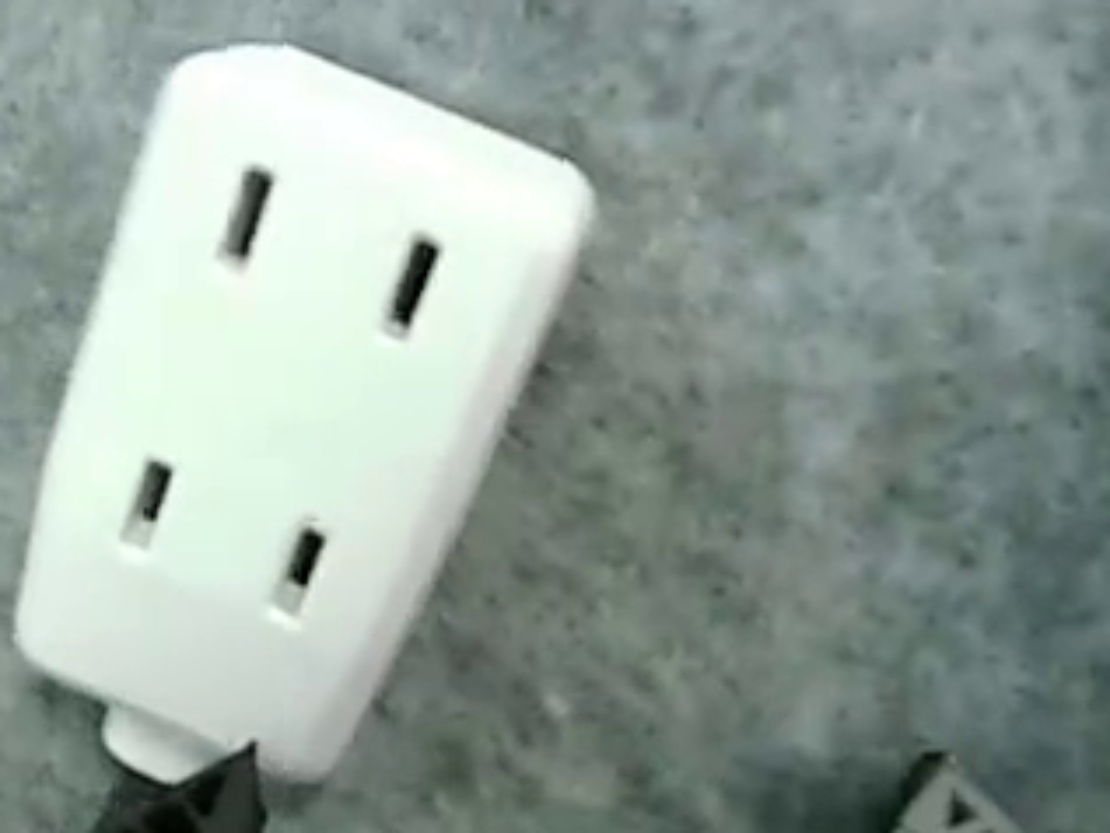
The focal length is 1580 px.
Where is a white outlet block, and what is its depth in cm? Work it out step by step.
Location: (299, 421)
Edge pixels: (78, 352), (464, 511)
Size in the image = sqrt((464 - 78)**2 + (511 - 352)**2) = 417 px
Real size ~ 3.0 cm
Depth = focal length * real size / size in the image = 1580 * 3.0 / 417 = 11.4 cm
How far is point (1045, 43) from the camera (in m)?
0.110
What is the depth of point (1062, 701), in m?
0.118
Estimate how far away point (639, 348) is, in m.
0.119
